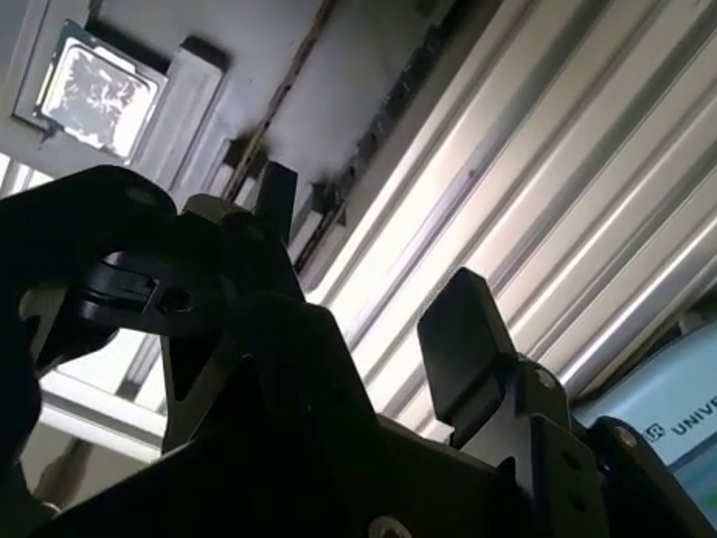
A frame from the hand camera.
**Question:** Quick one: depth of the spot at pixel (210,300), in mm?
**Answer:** The camera is separated from the spot at pixel (210,300) by 103 mm.

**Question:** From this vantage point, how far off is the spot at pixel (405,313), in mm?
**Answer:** The spot at pixel (405,313) appears at a camera distance of 281 mm.

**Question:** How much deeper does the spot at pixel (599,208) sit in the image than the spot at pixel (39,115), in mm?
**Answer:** In this image, the spot at pixel (599,208) is behind the spot at pixel (39,115) by roughly 42 mm.

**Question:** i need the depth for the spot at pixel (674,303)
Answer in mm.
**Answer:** Looking through the camera, the spot at pixel (674,303) is about 281 mm away.

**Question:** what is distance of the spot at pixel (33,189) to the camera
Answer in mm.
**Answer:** The depth of the spot at pixel (33,189) is 92 mm.

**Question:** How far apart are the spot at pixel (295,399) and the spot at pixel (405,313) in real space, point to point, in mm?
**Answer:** The spot at pixel (295,399) and the spot at pixel (405,313) are 204 mm apart.

